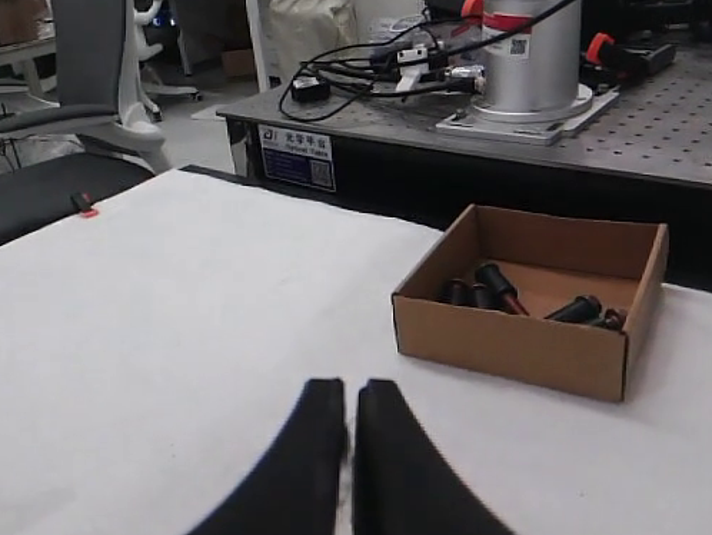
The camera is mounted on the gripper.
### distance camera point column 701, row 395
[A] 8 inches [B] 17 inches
B

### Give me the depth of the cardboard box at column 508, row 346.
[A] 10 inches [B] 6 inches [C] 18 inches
C

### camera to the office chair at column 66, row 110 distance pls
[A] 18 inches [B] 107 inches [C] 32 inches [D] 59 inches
D

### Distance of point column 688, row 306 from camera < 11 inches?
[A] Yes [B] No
B

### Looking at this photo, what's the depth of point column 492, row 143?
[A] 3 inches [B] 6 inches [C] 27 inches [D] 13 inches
C

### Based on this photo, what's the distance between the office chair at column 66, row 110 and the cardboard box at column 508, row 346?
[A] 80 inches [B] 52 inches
B

